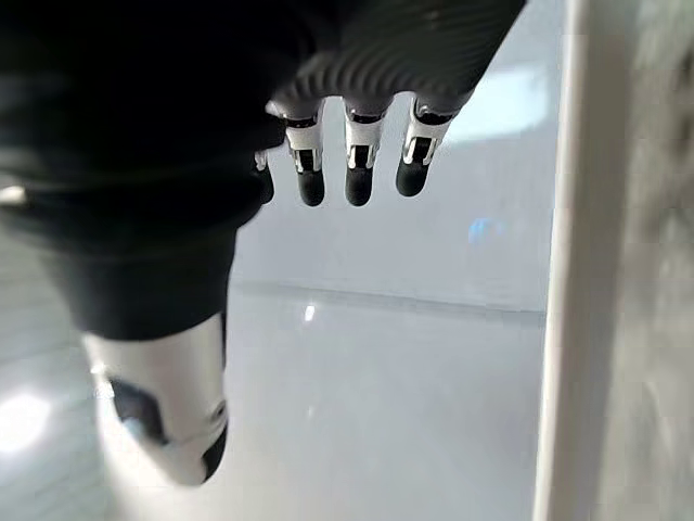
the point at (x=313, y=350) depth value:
888 mm
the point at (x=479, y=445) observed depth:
666 mm
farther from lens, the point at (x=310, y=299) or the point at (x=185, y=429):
The point at (x=310, y=299)
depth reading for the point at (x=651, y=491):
255 mm
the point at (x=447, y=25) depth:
65 mm
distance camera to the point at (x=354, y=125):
136 mm
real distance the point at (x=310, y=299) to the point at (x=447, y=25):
825 mm
